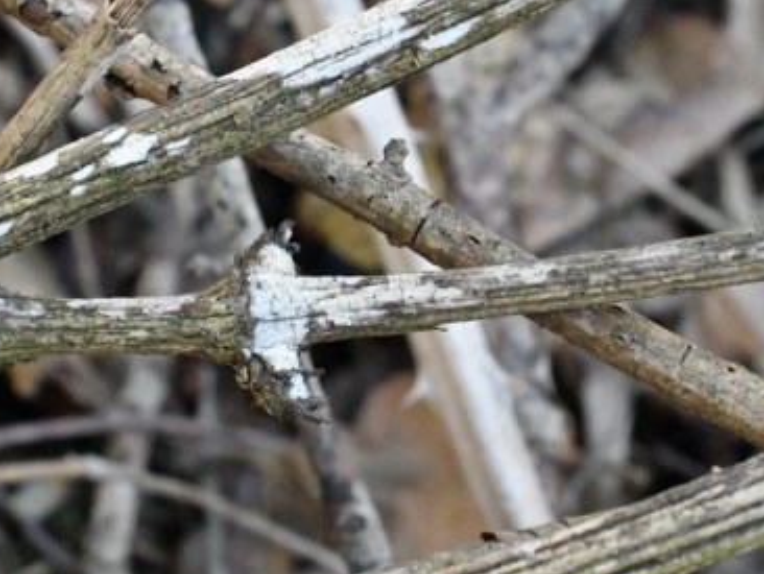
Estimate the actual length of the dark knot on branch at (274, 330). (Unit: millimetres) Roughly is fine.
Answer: 17 millimeters
